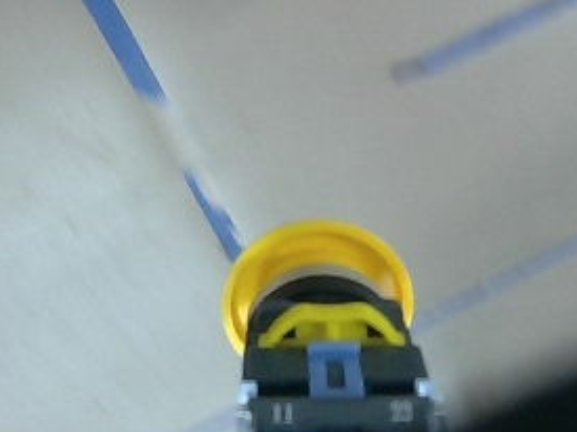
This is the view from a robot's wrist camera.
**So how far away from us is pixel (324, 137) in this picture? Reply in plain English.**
I'd say 488 millimeters.

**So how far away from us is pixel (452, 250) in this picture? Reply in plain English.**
I'd say 629 millimeters.

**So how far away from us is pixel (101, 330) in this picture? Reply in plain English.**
I'd say 537 millimeters.

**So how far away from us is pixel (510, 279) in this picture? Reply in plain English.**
I'd say 684 millimeters.

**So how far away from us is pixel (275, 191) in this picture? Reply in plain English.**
I'd say 506 millimeters.

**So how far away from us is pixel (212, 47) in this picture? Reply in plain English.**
I'd say 415 millimeters.

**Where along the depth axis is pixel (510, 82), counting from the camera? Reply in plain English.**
It's 515 millimeters away.

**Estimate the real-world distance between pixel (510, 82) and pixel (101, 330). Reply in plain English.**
They're about 258 millimeters apart.

